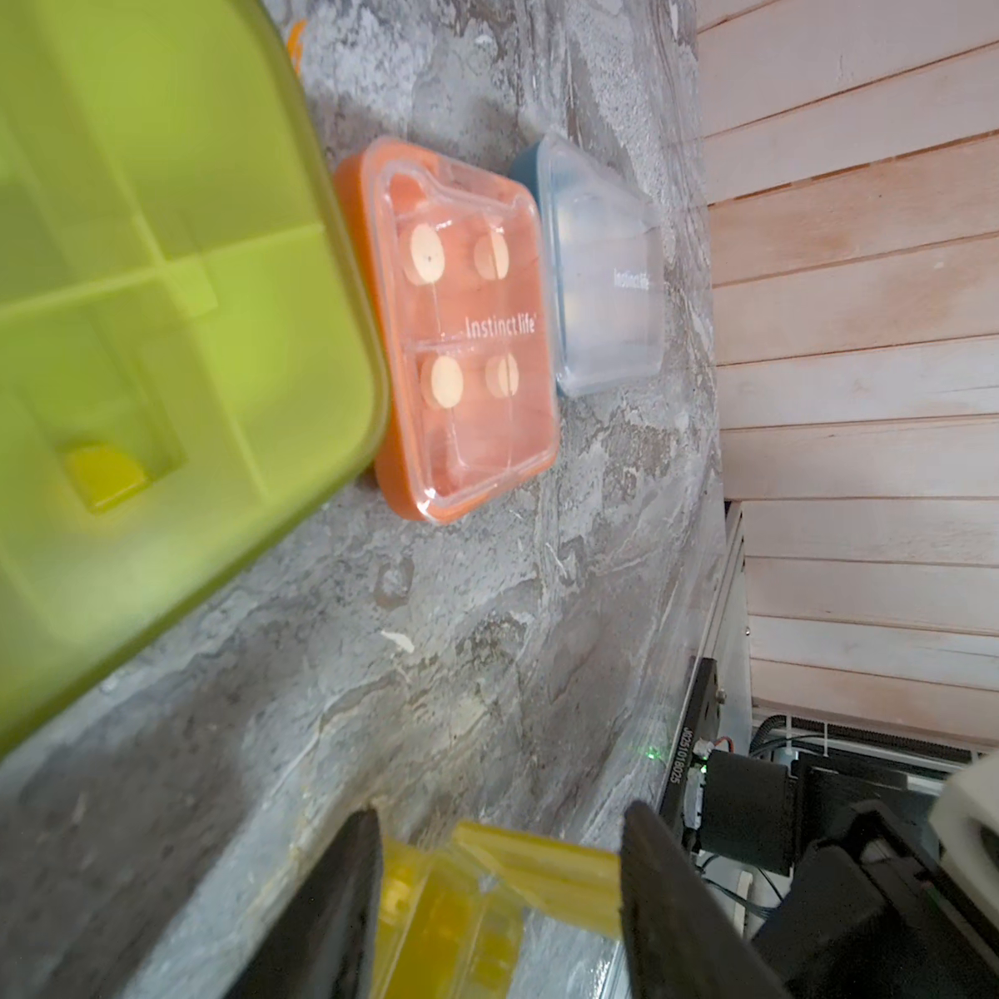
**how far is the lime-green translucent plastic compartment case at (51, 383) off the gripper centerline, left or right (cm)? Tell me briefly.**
Just about 4.4 cm left.

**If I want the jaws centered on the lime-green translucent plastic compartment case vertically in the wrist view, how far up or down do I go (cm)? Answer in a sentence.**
Jog 7.4 cm up.

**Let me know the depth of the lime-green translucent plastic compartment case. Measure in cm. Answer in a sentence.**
I'd say 5.4 cm.

